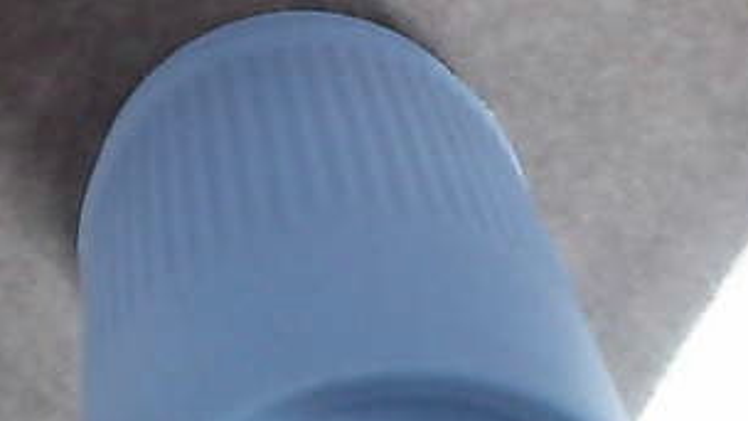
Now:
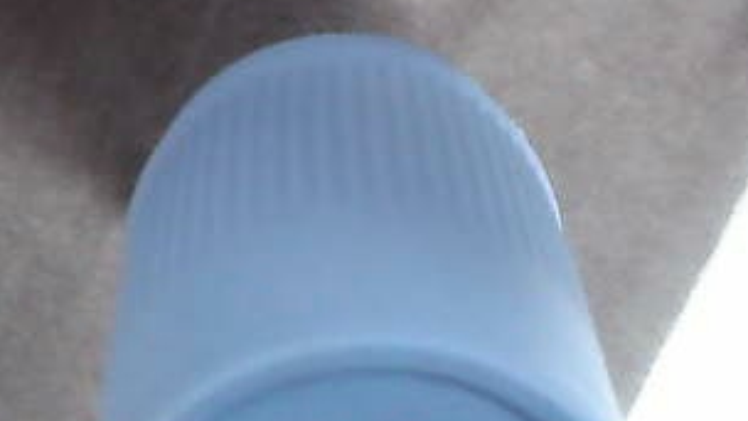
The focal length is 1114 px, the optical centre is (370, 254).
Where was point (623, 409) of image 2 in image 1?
[632, 416]
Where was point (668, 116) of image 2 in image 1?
[716, 61]
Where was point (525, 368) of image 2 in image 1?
moved
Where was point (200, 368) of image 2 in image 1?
moved
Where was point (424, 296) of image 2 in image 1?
moved
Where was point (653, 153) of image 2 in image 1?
[694, 107]
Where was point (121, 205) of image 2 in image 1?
out of view
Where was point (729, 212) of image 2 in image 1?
out of view
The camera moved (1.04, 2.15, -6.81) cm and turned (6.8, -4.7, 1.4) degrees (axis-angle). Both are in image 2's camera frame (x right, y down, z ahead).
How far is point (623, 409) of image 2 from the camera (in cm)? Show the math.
In image 1: (632, 416)
Lens distortion: small
Corrected for the turn = (632, 416) rotated by (-6.8, 4.7, -1.4) degrees = (744, 552)
Disparity in y = 552 − 409 = 143 px
Pixels from centre = 552 − 254 = 298 px
Depth = (focal length × move down − pixels from centre × move ahead) / disparity = (1114 × 2.15 − 298 × (-6.81)) / 143 = (2395.1 − (-2029.38)) / 143 = 4424.48 / 143 = 30.9 cm
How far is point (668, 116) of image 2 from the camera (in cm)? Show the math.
In image 1: (716, 61)
Lens distortion: small
Corrected for the turn = (716, 61) rotated by (-6.8, 4.7, -1.4) degrees = (810, 182)
Disparity in x = 810 − 668 = 142 px
Pixels from centre = 810 − 370 = 440 px
Depth = (focal length × move right − pixels from centre × move ahead) / disparity = (1114 × 1.04 − 440 × (-6.81)) / 142 = (1158.56 − (-2996.4)) / 142 = 4154.96 / 142 = 29.3 cm
